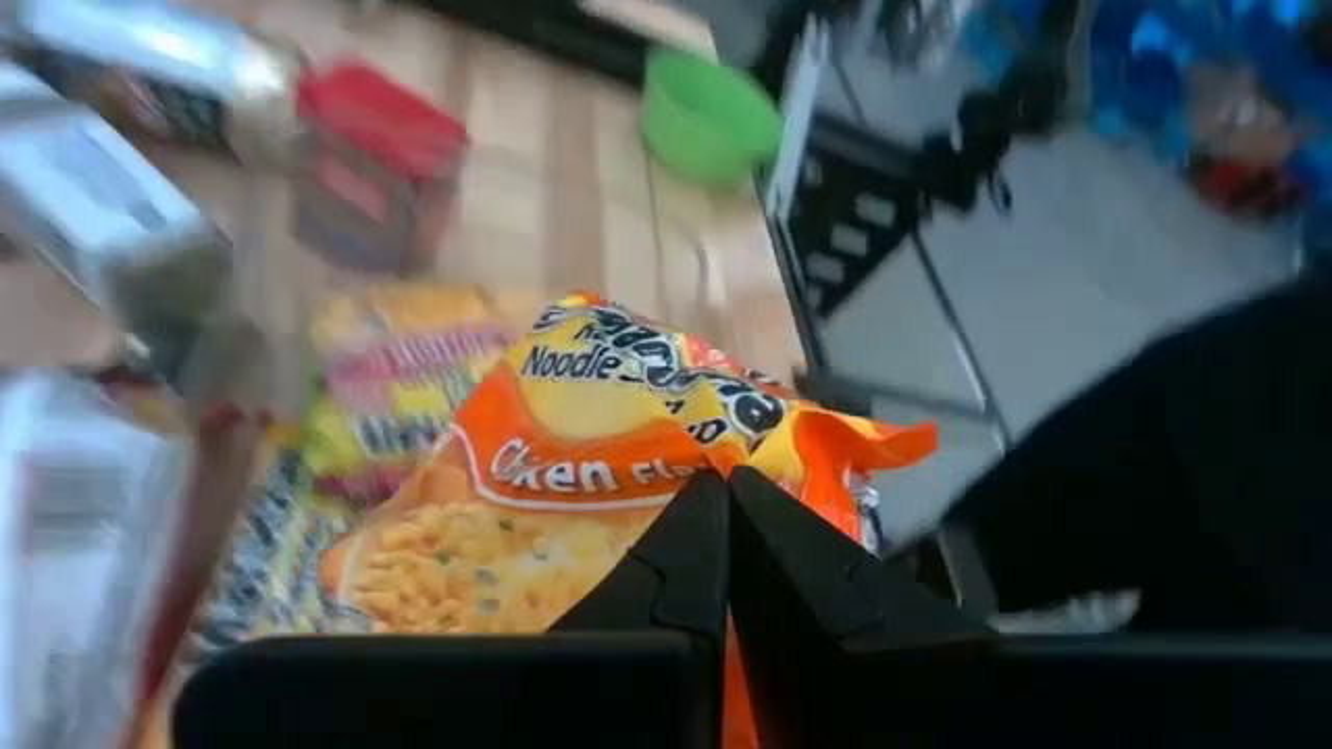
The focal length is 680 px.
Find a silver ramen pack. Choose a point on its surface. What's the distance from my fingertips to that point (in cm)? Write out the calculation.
Where the fingertips would meet: pixel (732, 498), depth ≈ 11.0 cm
Silver ramen pack: pixel (98, 215), depth ≈ 24.6 cm
Forward = object depth − fingertip depth = 24.6 − 11.0 = 13.6 cm
Right of the fingertips ≈ -22.1 cm
Down from the fingertips ≈ -8.0 cm
Straight-line distance = √(forward² + right² + down²) = √(13.6² + (-22.1)² + (-8.0)²) = 27.2 cm
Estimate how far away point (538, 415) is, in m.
0.14
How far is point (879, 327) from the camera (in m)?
2.04
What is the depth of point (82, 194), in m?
0.25
